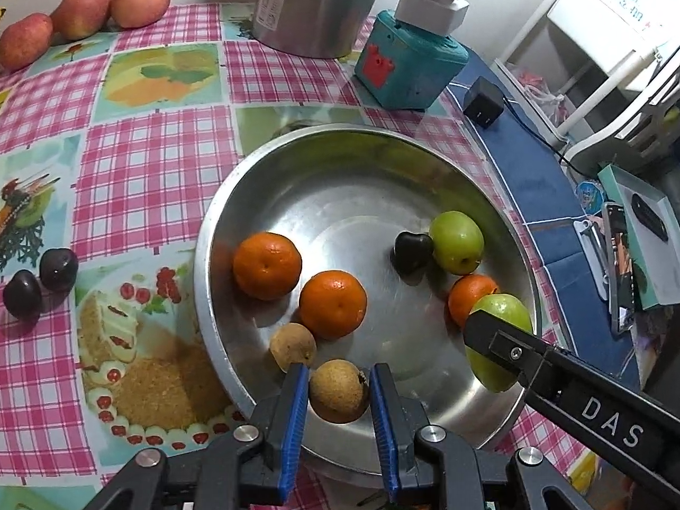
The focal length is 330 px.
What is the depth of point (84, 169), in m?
0.168
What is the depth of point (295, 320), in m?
0.183
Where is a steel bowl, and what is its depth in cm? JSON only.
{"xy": [277, 168], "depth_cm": 18.7}
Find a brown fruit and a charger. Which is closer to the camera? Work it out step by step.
Brown fruit: at (292, 346), depth ≈ 15.7 cm
Charger: at (483, 102), depth ≈ 30.2 cm
Depths: 15.7 < 30.2
Closer: brown fruit
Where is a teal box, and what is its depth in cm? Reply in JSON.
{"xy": [409, 62], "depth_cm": 22.4}
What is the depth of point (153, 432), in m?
0.138
